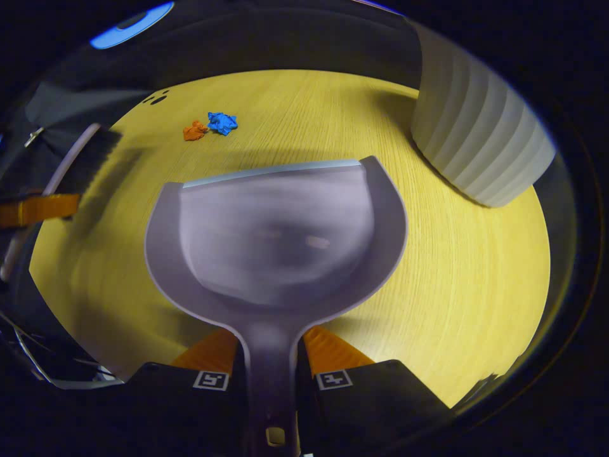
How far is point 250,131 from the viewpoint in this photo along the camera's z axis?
217mm

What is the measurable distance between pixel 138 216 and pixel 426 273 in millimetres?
288

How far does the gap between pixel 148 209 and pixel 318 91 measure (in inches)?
12.80

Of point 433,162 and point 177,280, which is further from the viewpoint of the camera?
point 433,162

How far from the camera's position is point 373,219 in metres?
0.155

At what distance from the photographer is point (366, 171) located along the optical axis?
0.166 m

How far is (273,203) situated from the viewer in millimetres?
164

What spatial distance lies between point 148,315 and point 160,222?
0.098m

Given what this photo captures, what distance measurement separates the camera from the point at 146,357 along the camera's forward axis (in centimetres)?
10.6

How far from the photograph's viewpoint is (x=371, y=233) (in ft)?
0.496

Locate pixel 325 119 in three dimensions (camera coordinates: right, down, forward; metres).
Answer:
(0.033, -0.157, 0.226)

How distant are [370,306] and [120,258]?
0.245 metres

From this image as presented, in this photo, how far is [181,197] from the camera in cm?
16.2

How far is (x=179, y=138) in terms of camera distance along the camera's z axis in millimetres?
222

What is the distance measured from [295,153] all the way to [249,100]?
0.175m

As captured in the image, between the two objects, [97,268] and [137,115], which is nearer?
[97,268]

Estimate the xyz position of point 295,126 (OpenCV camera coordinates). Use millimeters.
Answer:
(-6, -140, 218)

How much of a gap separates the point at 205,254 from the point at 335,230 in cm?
10.7

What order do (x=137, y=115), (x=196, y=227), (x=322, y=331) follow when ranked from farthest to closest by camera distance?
(x=137, y=115)
(x=196, y=227)
(x=322, y=331)

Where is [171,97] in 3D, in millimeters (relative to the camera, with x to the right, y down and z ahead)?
(-303, -377, 316)

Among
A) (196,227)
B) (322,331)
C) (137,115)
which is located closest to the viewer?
(322,331)

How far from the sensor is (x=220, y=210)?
6.36 inches
